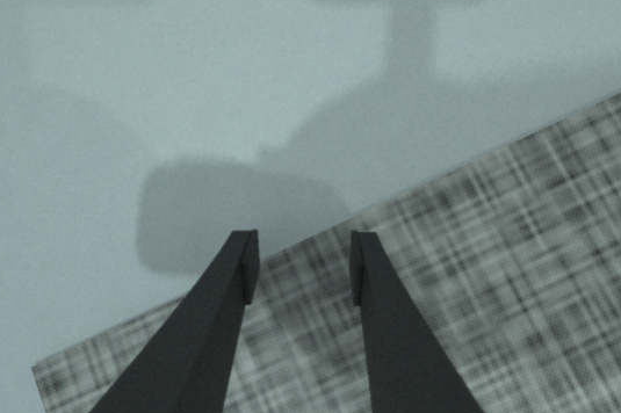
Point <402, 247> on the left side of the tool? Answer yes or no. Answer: No.
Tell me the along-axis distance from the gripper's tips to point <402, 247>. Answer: 0.005 meters.
